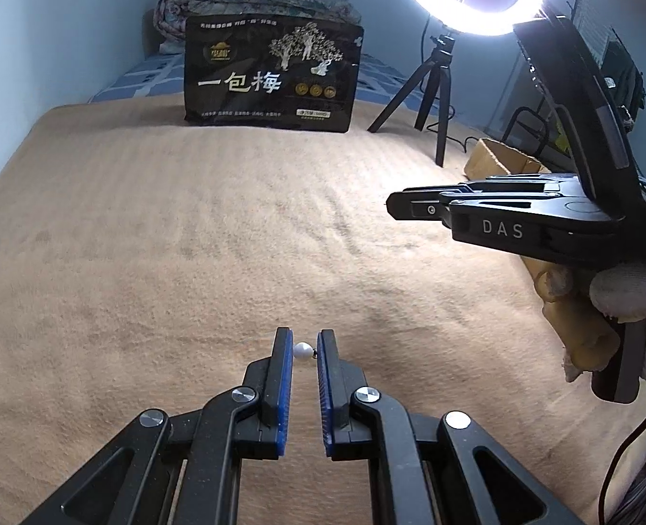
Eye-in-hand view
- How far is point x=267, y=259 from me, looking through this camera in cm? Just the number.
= 21.5
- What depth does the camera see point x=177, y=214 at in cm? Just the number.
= 22.7
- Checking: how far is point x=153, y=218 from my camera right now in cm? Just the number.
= 21.8
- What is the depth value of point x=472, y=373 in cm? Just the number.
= 18.3
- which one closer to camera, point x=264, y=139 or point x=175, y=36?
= point x=264, y=139
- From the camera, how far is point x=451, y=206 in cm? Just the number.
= 12.8
